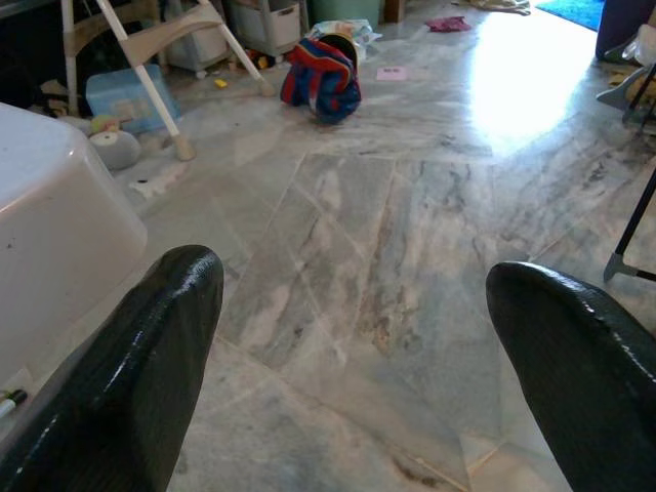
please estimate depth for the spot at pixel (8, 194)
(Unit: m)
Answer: 0.139 metres
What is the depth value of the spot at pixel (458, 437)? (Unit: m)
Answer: 0.767 metres
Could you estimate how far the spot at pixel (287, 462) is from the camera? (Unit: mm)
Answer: 743 millimetres
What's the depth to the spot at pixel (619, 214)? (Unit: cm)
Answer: 115.4 centimetres
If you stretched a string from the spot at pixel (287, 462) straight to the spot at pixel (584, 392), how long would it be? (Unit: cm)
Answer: 77.7 centimetres
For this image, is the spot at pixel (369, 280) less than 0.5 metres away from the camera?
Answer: No
